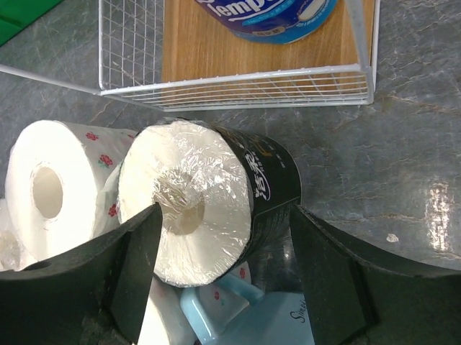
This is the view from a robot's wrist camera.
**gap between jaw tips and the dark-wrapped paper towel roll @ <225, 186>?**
1.4 cm

